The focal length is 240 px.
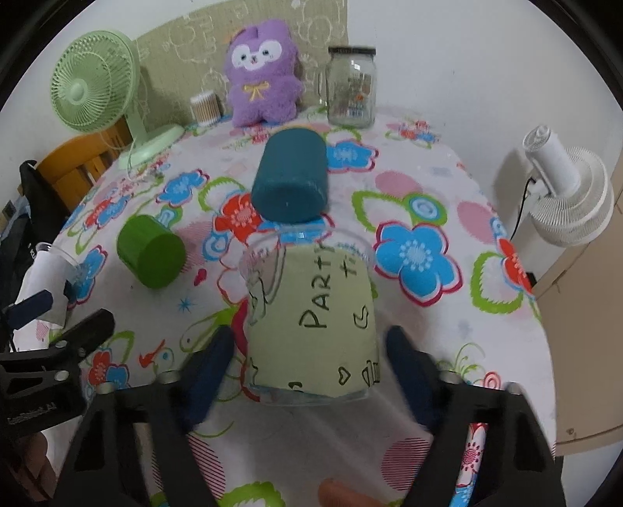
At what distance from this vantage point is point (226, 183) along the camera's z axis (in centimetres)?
26.3

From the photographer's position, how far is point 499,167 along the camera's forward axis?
1.550 ft

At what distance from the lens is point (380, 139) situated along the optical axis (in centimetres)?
31.2

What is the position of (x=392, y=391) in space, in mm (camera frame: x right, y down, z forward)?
(50, 77, 126)

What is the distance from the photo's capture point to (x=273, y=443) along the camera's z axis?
112mm

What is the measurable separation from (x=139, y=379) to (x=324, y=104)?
1.746ft

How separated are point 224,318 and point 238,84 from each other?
1.278 ft

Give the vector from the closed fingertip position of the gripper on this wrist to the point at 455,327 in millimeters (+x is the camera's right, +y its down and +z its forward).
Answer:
(104, 7, 16)

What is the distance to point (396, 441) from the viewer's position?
10.7 centimetres

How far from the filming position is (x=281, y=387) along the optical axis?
0.08m

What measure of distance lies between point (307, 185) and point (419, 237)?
0.11 m

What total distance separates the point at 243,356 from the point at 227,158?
0.904ft

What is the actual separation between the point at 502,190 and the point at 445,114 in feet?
1.07

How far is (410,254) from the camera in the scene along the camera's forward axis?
0.609 ft

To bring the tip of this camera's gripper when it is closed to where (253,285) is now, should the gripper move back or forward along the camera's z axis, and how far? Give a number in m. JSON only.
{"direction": "back", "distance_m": 0.020}

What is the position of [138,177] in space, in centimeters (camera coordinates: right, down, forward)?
(-30.0, -15.4, 31.8)

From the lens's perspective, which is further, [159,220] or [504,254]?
[159,220]

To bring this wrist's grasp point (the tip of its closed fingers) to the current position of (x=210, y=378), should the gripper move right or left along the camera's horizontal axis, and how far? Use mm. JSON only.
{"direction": "left", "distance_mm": 39}

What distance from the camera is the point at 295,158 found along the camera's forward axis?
0.19 metres

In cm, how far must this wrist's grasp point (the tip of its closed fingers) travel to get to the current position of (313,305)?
4.4

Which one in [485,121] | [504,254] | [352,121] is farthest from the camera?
[485,121]

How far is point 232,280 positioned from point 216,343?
95 millimetres

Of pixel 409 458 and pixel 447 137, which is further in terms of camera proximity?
pixel 447 137

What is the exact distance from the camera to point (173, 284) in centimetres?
18.3

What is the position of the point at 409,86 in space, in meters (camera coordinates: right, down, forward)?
(0.208, -0.376, 0.366)

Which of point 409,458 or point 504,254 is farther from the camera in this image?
point 504,254

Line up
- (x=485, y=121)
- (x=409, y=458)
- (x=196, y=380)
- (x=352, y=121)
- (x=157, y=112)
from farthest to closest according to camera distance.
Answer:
(x=157, y=112)
(x=485, y=121)
(x=352, y=121)
(x=409, y=458)
(x=196, y=380)
